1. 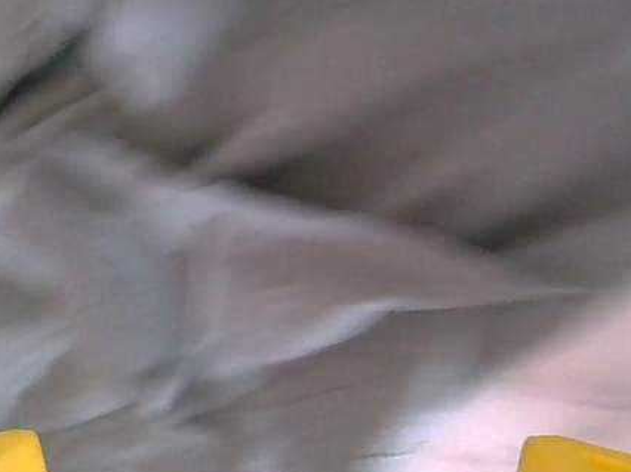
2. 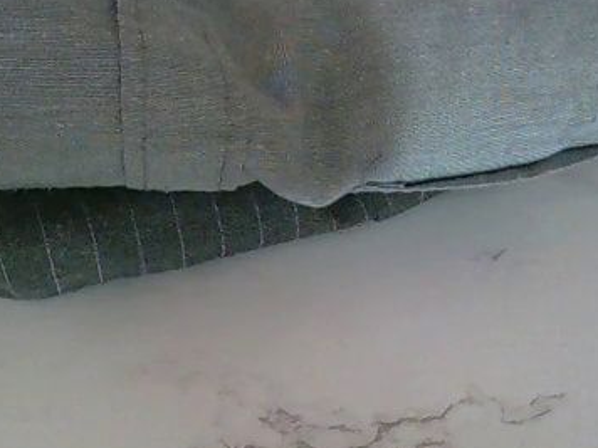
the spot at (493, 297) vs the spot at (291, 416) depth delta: 3.1 cm
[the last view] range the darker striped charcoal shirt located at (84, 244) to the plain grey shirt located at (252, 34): 6.9 cm
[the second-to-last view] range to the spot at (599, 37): 23.2 cm
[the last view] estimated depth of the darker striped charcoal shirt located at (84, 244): 17.5 cm
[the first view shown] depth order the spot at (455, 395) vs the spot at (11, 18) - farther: the spot at (11, 18)
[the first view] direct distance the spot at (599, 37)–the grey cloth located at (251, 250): 18.7 cm
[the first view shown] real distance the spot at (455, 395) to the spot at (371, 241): 9.3 cm
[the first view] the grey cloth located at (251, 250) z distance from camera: 31.4 cm
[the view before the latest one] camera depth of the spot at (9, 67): 41.4 cm
